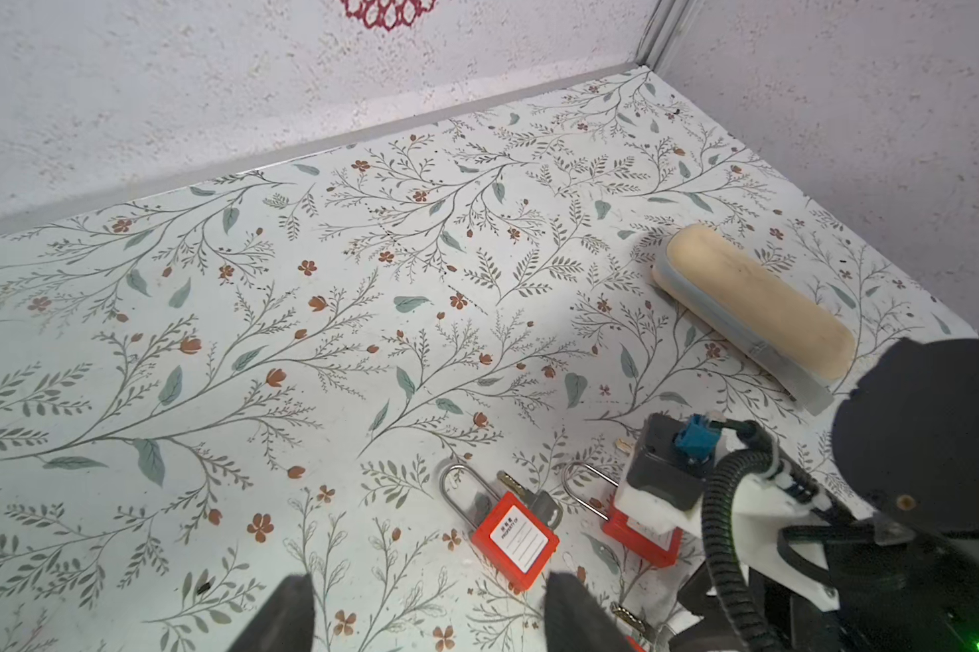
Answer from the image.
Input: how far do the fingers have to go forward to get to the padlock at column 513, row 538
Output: 14.6 cm
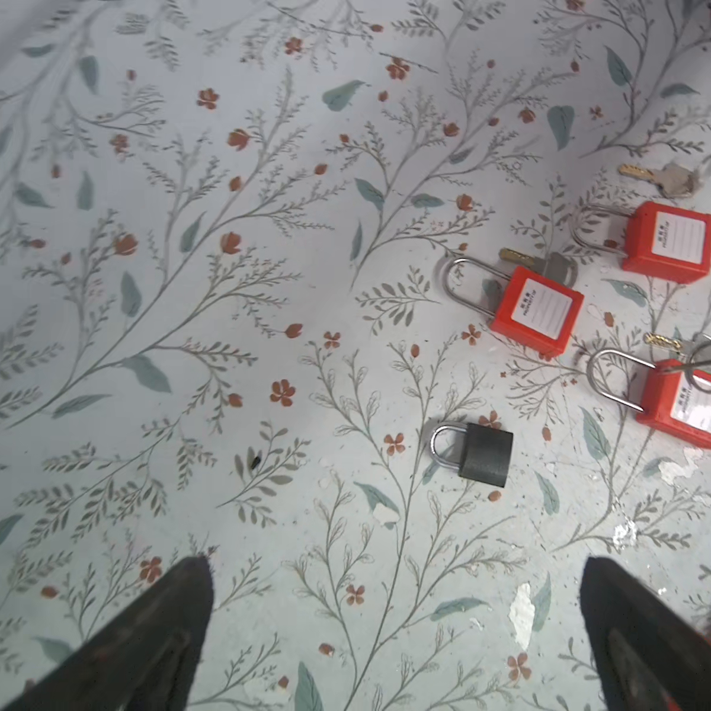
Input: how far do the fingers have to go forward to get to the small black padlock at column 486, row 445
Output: 12.9 cm
